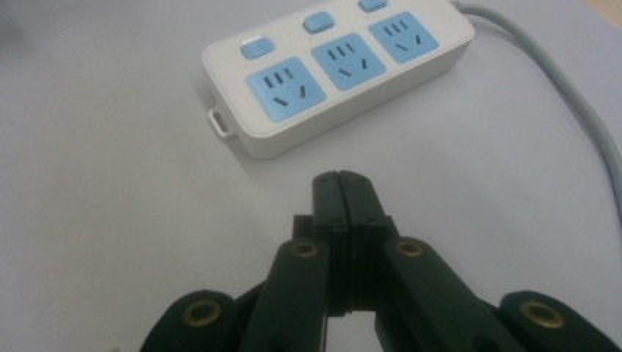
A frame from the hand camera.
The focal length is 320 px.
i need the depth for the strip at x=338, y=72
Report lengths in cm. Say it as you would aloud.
eighteen centimetres
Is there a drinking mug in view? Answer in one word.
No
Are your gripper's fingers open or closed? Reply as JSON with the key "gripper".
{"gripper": "closed"}
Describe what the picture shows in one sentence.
A white power strip with blue sockets and a grey cable lies on a pale surface, with the black fingers of a gripper in front of it.
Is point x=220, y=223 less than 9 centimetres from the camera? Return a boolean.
false
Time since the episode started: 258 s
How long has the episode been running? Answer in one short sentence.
The episode has been running for 258 seconds.
